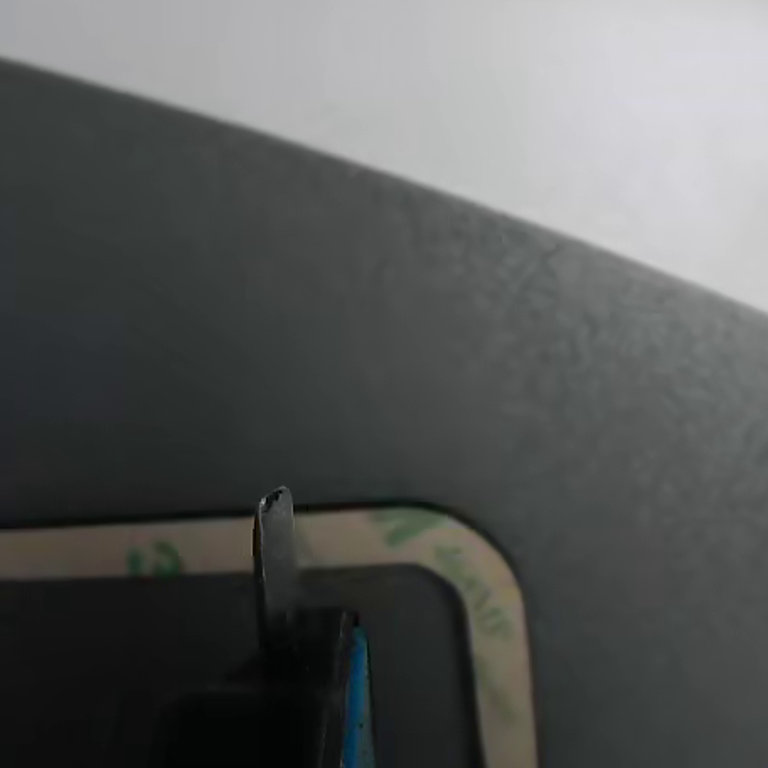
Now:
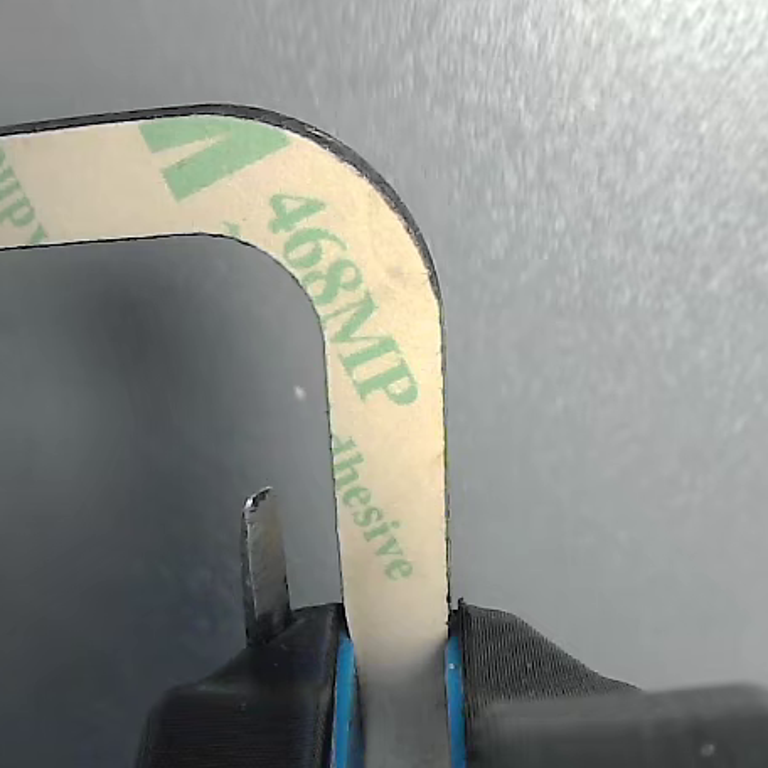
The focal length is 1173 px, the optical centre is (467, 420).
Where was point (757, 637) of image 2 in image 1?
out of view
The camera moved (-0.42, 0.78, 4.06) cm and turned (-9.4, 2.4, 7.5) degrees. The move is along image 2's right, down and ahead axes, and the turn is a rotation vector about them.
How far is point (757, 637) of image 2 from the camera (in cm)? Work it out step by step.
Same point in image 1: out of view, so can't triangulate
Depth by eye ≈ 20.7 cm
